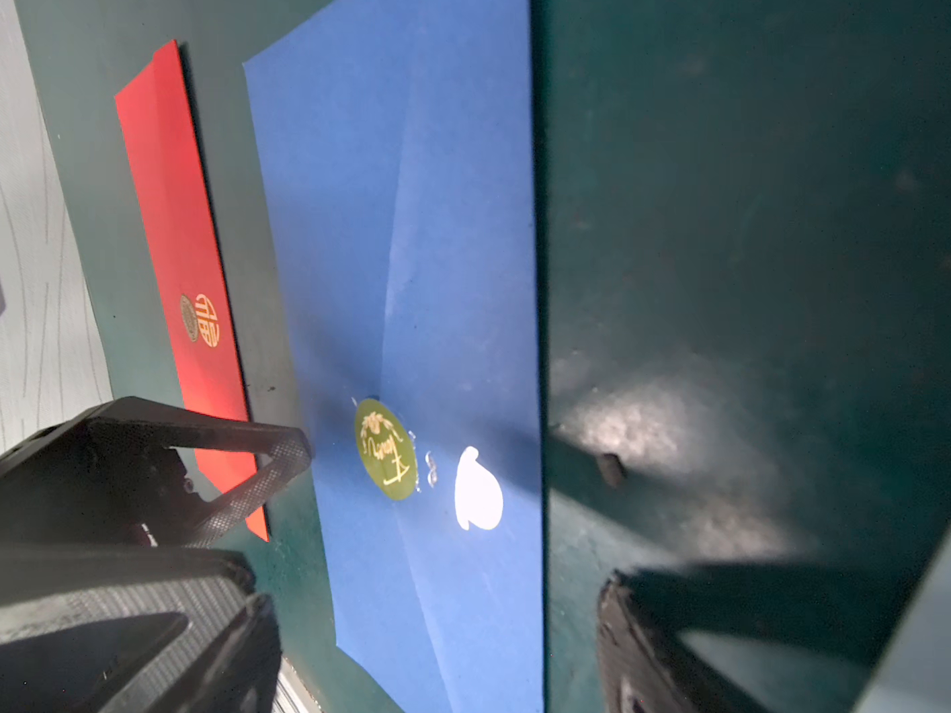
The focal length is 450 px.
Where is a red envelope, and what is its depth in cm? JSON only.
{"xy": [156, 119], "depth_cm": 21.8}
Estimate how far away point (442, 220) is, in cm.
10.4
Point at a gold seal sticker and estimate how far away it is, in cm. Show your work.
Location: (384, 444)
Endpoints: (362, 402), (408, 495)
Size in the image = sqrt((408 - 362)**2 + (495 - 402)**2) = 104 px
Physical size ~ 3.1 cm
Distance = focal length * physical size / size in the image = 450 * 3.1 / 104 = 13.4 cm
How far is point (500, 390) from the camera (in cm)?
10.3
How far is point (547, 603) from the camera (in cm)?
10.9
